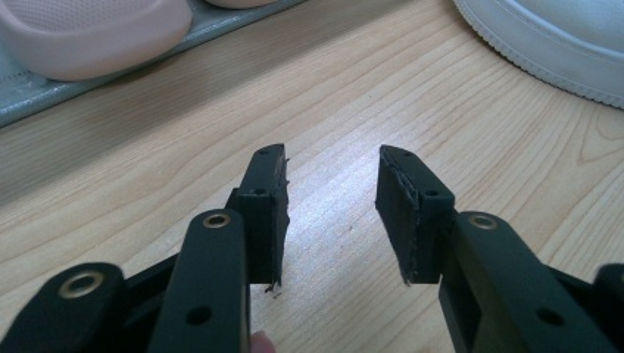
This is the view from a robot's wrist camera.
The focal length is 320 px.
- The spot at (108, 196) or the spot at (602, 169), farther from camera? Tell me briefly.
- I'd go with the spot at (602, 169).
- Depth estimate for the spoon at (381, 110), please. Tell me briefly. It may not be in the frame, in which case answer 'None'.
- None
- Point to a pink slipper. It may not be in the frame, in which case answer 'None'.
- (89, 34)
